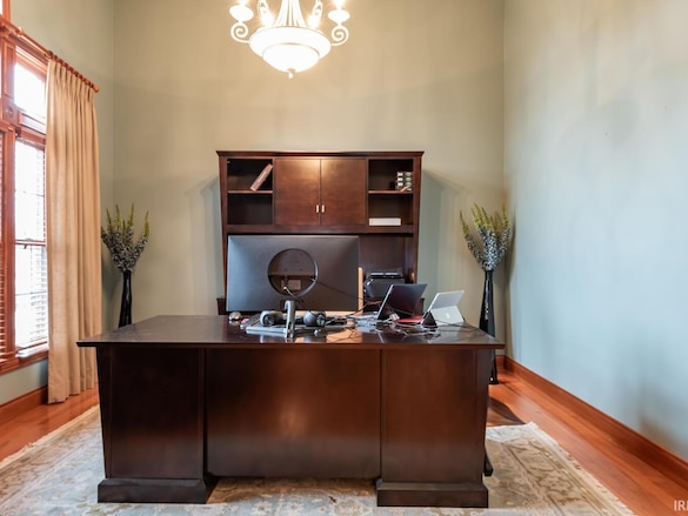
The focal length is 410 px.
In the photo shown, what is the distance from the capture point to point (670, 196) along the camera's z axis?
2111 millimetres

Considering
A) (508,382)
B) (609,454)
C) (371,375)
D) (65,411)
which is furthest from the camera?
(508,382)

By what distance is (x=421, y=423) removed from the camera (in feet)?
5.92

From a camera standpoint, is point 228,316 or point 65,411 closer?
point 228,316

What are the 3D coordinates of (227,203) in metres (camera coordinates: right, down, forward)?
(-1.10, -0.51, 3.85)

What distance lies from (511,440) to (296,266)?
1.76 m

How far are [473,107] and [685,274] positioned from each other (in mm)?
2817

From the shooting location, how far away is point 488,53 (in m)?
4.30

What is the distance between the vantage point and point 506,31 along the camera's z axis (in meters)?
4.25

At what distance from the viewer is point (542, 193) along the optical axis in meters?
3.49

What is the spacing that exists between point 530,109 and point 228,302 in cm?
326

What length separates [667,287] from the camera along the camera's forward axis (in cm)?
214

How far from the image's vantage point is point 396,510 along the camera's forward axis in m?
1.76

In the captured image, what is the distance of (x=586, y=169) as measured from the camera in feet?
9.38

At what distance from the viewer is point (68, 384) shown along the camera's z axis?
10.5 feet

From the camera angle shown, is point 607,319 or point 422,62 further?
point 422,62

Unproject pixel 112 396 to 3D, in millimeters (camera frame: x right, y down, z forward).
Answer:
(-1019, 610, 1786)

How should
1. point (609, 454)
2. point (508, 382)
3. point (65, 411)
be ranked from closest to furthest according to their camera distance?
point (609, 454) → point (65, 411) → point (508, 382)

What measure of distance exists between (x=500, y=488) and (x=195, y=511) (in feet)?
4.56

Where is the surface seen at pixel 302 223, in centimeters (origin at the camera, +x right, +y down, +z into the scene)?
(-39, -32, 382)

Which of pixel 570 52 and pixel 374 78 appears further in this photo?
pixel 374 78

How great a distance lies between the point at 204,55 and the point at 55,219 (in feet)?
7.42

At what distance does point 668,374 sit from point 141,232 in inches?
171
